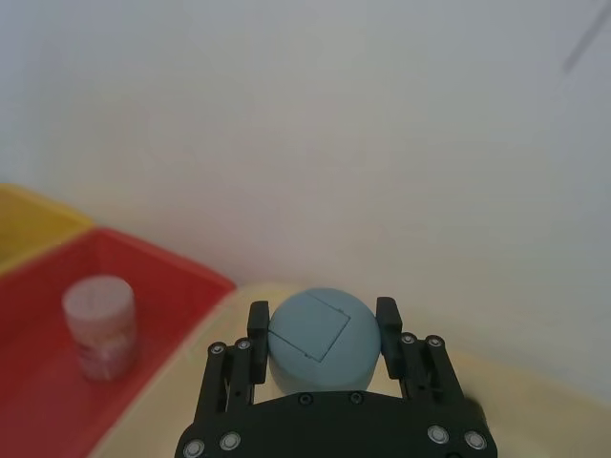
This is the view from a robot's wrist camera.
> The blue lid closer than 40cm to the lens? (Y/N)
Y
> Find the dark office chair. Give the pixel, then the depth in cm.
Not in the image
